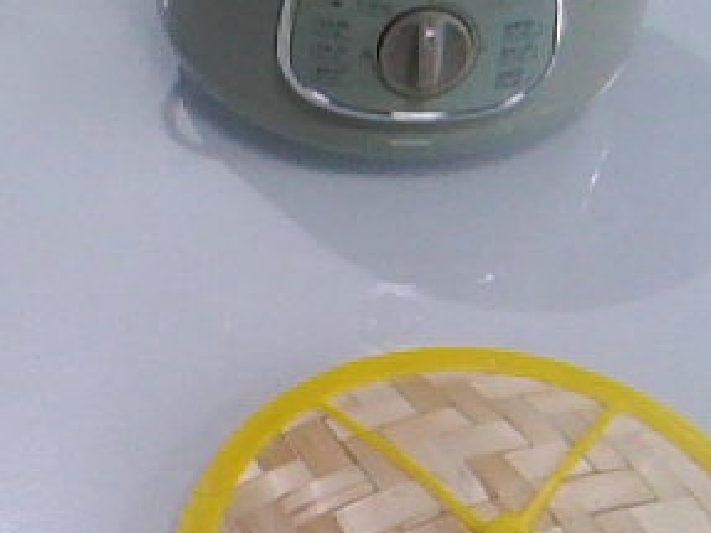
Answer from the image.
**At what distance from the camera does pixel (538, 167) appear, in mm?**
Roughly 609 millimetres

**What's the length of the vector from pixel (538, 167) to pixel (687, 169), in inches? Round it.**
Roughly 3 inches

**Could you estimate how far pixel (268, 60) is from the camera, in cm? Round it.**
Roughly 55 centimetres

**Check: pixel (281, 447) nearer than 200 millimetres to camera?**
No

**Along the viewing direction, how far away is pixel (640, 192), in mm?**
Roughly 601 millimetres

